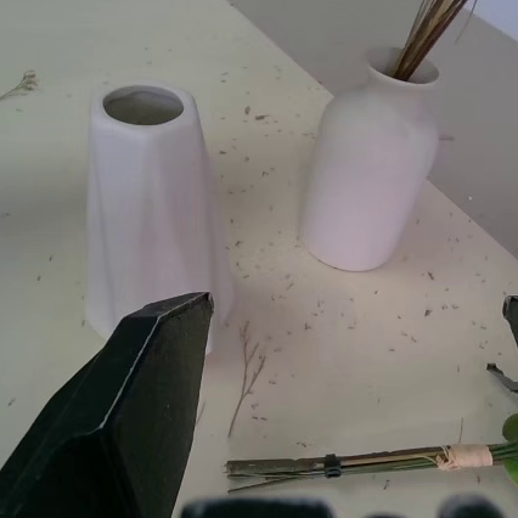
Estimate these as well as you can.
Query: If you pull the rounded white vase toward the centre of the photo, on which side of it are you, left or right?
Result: left
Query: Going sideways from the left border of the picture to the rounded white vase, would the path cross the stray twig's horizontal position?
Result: yes
